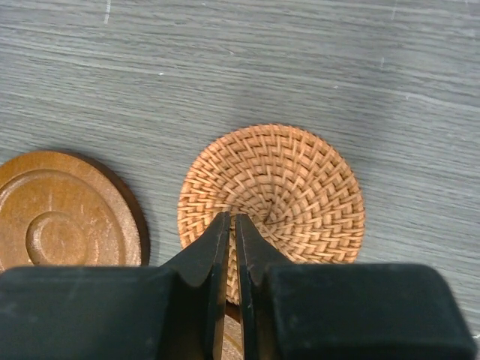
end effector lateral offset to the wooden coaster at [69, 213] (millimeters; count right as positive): -93
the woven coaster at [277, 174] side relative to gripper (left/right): right
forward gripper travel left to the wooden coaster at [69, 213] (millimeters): 11
